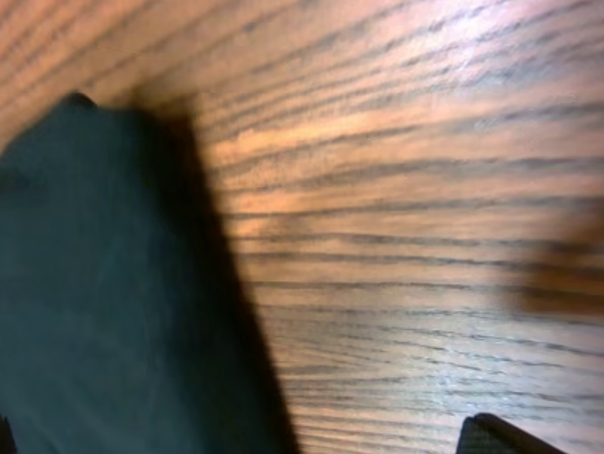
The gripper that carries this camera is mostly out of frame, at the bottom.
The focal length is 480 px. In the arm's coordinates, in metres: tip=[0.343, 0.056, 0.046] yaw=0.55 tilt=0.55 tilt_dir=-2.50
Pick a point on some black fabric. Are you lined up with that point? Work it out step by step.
Black fabric: at (27, 301)
Going straight down, the gripper lands at: (338, 307)
Error right in the image ≈ -0.120 m
Error up in the image ≈ -0.028 m
Image right, in the arm's axes = (cos(yaw), sin(yaw)) = (cos(0.55), sin(0.55)) = (0.853, 0.523)
Image up, in the arm's axes = (-sin(yaw), cos(yaw)) = (-0.523, 0.853)
Move = error right · image right + error up · image up = -0.120 · (0.853, 0.523) + (-0.028) · (-0.523, 0.853) = (-0.088, -0.087) m
New position = tip + move = (0.343, 0.056) + (-0.088, -0.087) = (0.255, -0.031) m
Distance to move = √((-0.088)² + (-0.087)²) = 0.124 m
Lined up (within 0.02 m)? 0.124 ≥ 0.02, so no
